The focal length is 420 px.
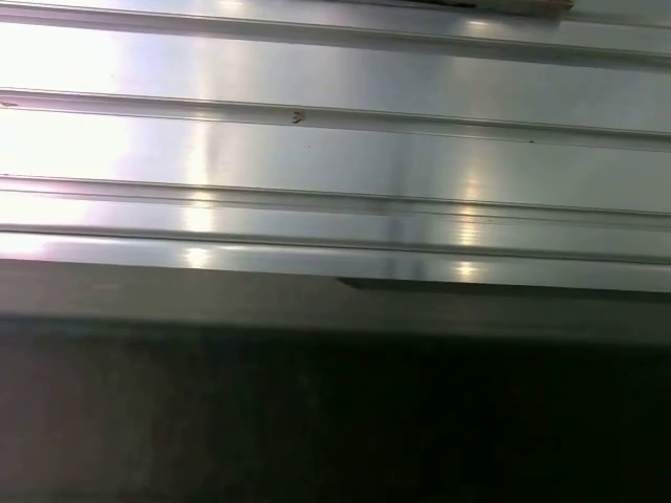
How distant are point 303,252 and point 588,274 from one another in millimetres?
160

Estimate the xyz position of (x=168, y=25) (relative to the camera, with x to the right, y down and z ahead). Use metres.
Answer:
(-0.077, -0.108, 0.193)

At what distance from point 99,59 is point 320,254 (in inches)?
5.46

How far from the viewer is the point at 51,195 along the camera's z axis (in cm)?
20.0

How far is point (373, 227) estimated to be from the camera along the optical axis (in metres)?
0.216

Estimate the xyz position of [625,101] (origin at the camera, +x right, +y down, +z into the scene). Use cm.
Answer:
(14.4, -7.6, 20.2)

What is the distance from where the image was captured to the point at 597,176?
0.693 ft

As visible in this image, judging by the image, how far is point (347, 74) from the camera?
19.6 cm

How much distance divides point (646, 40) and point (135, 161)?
10.05 inches

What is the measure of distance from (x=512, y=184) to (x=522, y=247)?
3.7 centimetres

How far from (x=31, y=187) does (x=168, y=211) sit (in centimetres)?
6.5

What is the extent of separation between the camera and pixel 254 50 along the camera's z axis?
0.635 feet

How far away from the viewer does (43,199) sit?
20.0cm

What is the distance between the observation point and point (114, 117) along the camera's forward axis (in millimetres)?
194

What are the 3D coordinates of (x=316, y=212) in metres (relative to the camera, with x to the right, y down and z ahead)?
(-0.008, -0.022, 0.210)

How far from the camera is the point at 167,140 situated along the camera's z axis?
19.7cm

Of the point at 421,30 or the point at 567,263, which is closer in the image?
the point at 421,30

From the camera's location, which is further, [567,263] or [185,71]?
[567,263]

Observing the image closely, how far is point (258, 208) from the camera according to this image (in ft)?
0.683

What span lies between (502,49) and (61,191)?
8.85 inches
